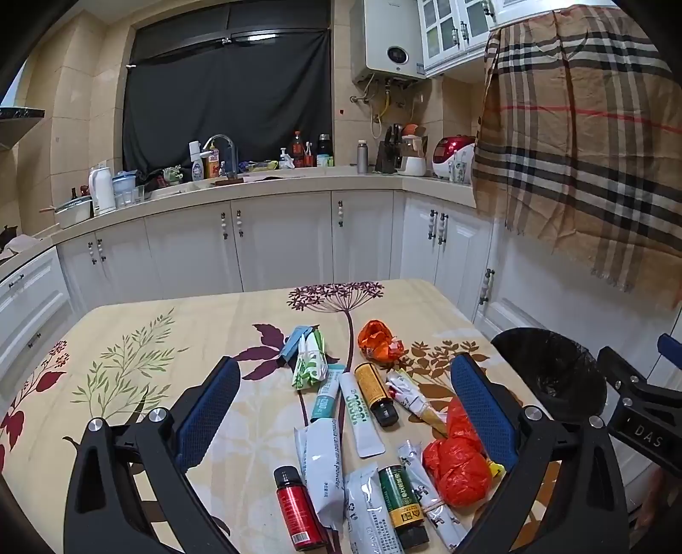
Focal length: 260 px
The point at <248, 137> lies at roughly 1.40 m from the camera.
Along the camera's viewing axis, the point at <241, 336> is 0.35 m out.
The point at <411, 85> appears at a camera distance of 1.32 m.
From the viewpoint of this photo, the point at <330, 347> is 0.33 m away.
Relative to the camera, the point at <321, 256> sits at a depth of 1.22 m.
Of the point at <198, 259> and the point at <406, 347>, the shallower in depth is the point at <406, 347>.
